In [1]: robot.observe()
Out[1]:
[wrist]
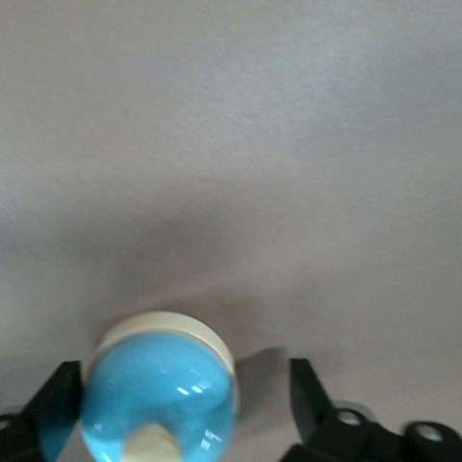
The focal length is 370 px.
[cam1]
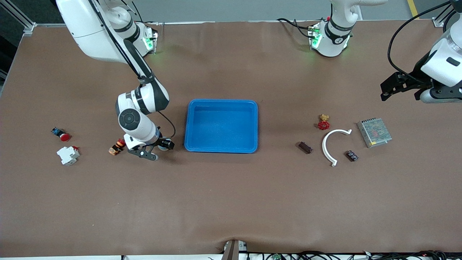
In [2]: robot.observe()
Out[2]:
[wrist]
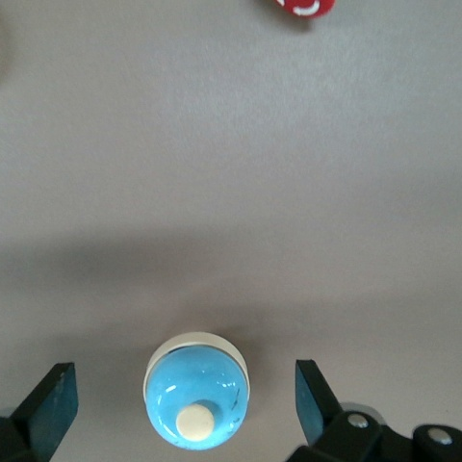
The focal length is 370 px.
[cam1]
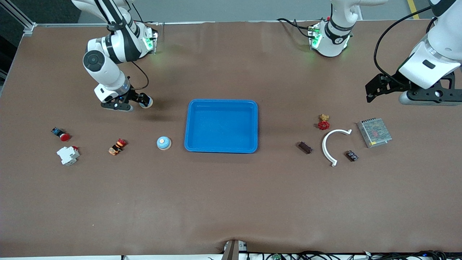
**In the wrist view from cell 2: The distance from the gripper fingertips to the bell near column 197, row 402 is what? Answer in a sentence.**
The straight-line distance between the gripper tips and the bell near column 197, row 402 is 37 mm.

